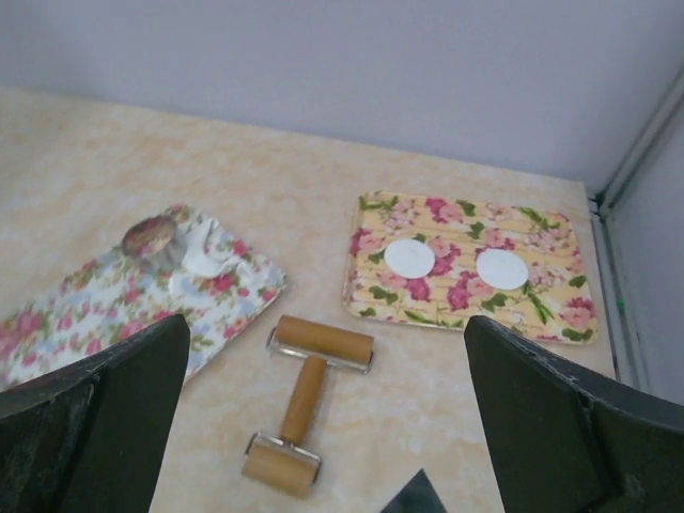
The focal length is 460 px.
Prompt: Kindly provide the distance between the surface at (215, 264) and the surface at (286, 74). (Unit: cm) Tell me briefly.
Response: approx 32.0 centimetres

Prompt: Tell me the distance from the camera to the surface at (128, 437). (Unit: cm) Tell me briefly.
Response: It's 10.2 centimetres away.

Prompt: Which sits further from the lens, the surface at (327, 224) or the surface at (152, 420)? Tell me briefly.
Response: It would be the surface at (327, 224).

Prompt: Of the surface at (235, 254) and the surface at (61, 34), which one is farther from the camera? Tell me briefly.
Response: The surface at (61, 34).

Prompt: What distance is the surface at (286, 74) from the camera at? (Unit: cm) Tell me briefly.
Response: Close to 70.0 centimetres.

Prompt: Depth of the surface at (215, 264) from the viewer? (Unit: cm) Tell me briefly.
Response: It's 57.7 centimetres away.

